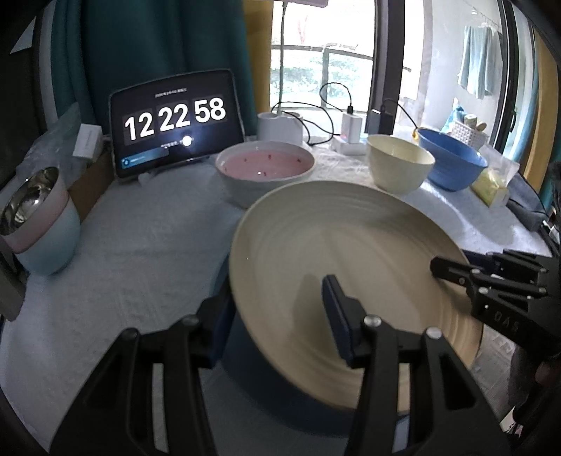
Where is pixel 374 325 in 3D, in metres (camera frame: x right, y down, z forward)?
(0.038, 0.039, 0.072)

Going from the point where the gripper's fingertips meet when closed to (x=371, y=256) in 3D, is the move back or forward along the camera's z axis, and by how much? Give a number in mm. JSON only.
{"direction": "forward", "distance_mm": 42}

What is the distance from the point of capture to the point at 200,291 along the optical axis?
172 millimetres

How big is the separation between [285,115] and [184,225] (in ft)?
0.923

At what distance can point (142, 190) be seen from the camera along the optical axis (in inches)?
11.61

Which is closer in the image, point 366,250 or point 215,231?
point 366,250

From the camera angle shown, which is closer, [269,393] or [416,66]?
[269,393]

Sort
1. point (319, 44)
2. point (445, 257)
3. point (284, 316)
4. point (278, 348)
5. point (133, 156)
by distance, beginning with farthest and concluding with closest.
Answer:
point (319, 44)
point (133, 156)
point (445, 257)
point (284, 316)
point (278, 348)

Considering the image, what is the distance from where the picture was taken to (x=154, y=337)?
0.224ft

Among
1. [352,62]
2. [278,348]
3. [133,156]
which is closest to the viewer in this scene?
[278,348]

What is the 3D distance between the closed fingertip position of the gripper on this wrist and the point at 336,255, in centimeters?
6.2

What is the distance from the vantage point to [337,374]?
8.8 centimetres

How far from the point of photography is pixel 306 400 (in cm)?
10.6

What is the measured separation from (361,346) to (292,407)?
83mm

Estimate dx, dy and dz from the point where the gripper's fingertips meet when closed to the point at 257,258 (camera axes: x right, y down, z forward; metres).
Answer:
(-0.014, -0.014, 0.006)

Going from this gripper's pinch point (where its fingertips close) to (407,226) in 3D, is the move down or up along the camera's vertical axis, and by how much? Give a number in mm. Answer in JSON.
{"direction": "up", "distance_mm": 35}

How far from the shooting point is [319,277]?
0.495 feet

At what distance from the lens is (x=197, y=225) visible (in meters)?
0.236

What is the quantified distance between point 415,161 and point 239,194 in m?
0.308

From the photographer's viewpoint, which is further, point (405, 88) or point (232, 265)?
point (405, 88)

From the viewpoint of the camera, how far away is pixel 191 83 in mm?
313

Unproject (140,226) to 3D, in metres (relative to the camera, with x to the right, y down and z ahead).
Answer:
(-0.175, 0.001, 0.232)

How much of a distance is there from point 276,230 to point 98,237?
24.6cm

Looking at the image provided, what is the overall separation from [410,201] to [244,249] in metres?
0.280

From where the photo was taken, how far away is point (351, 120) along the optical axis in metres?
0.365

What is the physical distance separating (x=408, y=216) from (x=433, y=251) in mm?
44

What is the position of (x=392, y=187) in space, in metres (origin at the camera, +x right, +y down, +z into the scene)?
(0.174, -0.059, 0.292)
